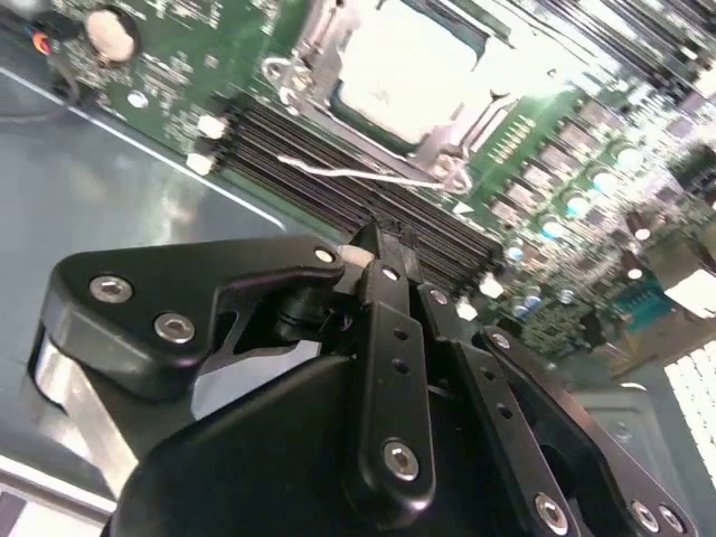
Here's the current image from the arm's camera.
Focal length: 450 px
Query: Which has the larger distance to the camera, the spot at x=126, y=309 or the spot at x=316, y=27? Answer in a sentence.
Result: Comparing the spot at x=126, y=309 with the spot at x=316, y=27, the object at greater depth is the spot at x=316, y=27.
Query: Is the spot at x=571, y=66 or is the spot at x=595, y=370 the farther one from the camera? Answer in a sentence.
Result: Of the spot at x=571, y=66 and the spot at x=595, y=370, the one farther from the camera is the spot at x=595, y=370.
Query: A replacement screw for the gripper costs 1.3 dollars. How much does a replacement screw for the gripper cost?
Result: A replacement screw for the gripper costs 1.3 dollars.
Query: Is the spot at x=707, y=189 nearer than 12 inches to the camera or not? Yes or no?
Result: Yes
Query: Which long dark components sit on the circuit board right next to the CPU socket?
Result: A bank of black memory slots sits next to the CPU socket.
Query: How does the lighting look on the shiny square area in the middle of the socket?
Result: Overexposed, with bright glare
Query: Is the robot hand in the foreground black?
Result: Yes, it is black.
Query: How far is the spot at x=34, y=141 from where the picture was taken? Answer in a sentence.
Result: The spot at x=34, y=141 has a depth from the camera of 7.2 inches.
